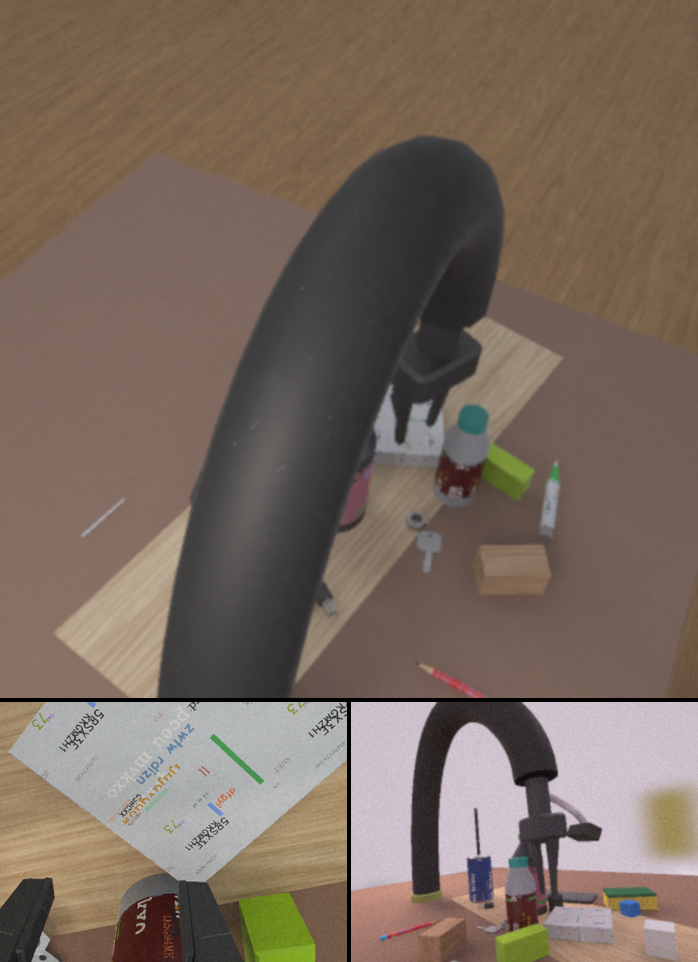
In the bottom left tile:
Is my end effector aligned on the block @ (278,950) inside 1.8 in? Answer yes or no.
no
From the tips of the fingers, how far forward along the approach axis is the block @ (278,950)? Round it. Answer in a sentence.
In the gripper's forward direction, the gap from the tips to the block @ (278,950) measures 2 cm.
